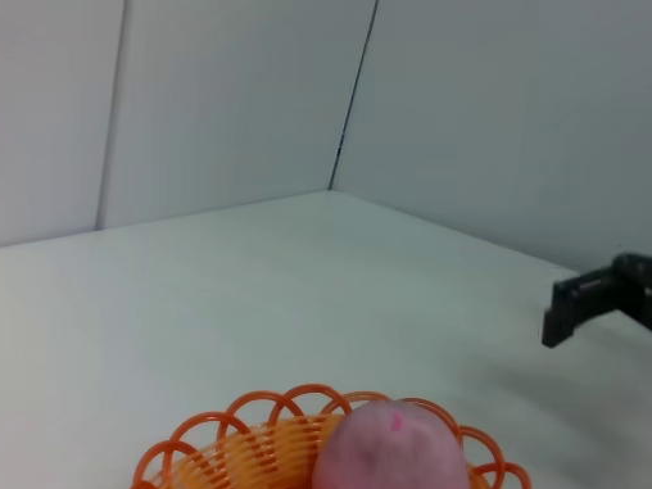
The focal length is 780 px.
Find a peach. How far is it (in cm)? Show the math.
Position in the image: (392, 479)
Opposite edges: (312, 476), (469, 476)
Size in the image = 469 - 312 = 157 px
Actual size ≈ 6.1 cm
Depth = focal length * actual size / size in the image = 780 * 6.1 / 157 = 30.3 cm
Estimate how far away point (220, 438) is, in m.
0.32
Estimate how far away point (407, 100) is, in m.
0.84
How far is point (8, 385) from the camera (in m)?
0.38
